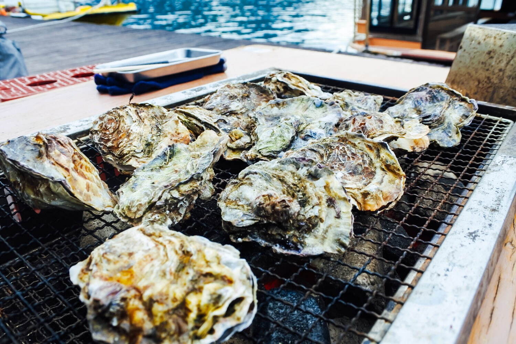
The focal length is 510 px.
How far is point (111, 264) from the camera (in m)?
0.36
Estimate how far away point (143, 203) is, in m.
0.43
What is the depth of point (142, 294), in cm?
34.1
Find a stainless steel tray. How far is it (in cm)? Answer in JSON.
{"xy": [171, 68], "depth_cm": 73.6}
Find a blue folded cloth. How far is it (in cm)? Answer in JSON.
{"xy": [154, 82], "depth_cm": 72.3}
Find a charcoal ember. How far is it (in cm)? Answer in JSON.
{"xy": [356, 258], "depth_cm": 46.7}
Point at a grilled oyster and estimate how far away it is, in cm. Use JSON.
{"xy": [288, 207], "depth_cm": 40.5}
